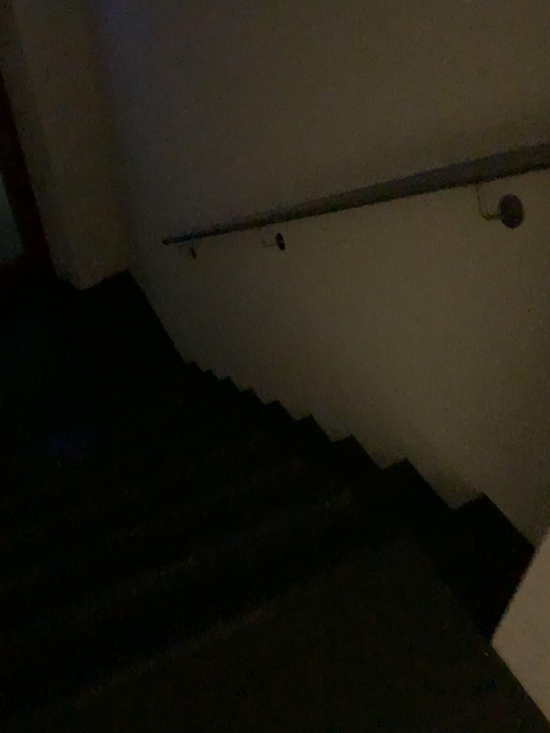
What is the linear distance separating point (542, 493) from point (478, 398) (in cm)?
24

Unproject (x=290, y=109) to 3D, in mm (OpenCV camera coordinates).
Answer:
(43, -725, 1837)

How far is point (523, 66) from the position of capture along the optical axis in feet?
3.50

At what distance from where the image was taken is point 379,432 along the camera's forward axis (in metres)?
1.97

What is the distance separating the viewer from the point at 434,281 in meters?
1.48

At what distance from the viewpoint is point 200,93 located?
2.39 m

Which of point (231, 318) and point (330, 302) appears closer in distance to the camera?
point (330, 302)

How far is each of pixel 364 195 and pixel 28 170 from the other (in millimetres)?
3260

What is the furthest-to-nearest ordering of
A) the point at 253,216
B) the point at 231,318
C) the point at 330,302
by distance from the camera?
the point at 231,318, the point at 253,216, the point at 330,302

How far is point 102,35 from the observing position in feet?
11.2

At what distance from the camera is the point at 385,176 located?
60.4 inches

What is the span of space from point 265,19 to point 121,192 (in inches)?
109

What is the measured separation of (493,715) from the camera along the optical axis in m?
1.22

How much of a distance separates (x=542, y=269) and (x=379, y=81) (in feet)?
1.89

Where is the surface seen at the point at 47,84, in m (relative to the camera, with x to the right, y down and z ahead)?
(-1.29, -1.60, 3.69)

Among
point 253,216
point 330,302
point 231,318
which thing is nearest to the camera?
point 330,302

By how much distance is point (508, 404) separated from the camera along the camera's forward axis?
1372 millimetres

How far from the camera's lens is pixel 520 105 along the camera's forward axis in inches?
43.2

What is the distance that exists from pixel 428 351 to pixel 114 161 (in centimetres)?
327

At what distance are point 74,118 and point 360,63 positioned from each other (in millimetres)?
2972

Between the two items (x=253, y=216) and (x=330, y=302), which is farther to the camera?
(x=253, y=216)

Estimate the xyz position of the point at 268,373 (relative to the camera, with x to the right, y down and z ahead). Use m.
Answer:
(-0.03, 0.03, 2.73)
